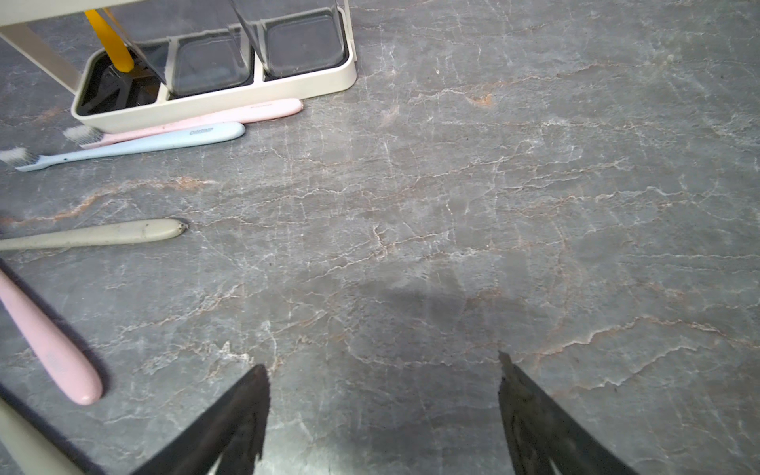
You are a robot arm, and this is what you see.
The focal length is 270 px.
how much further forward from the fingertips to the toothbrush holder at (214, 103)
(Unit: m) 0.172 m
what sideways move puts the gripper in line with the toothbrush holder at (214, 103)? (Unit: m) 0.137 m to the left
